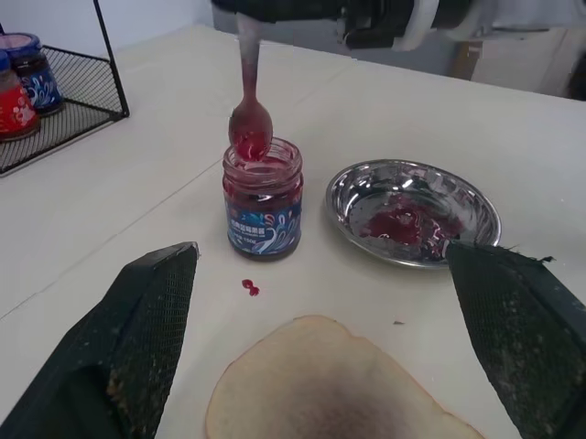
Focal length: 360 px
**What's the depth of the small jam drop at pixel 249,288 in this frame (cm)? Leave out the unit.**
25.7

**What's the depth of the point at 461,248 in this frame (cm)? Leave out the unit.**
9.5

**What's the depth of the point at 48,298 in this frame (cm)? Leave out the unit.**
24.6

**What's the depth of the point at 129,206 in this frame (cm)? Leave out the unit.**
32.1

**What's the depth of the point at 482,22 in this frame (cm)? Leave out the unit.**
18.9

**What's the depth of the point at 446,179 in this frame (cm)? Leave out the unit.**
32.6

